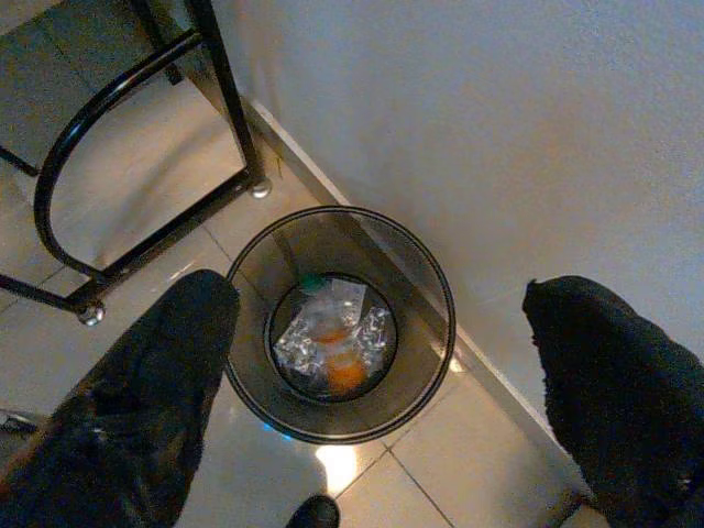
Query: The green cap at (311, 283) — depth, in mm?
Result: Estimated at 734 millimetres.
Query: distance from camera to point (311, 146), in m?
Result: Approximately 0.660 metres.
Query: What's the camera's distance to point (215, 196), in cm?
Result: 75.3 centimetres, roughly.
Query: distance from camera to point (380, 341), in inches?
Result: Roughly 28.2 inches.
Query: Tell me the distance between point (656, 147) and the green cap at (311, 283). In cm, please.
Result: Looks like 55.7 centimetres.
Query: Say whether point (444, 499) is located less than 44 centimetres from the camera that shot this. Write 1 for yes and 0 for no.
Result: 0
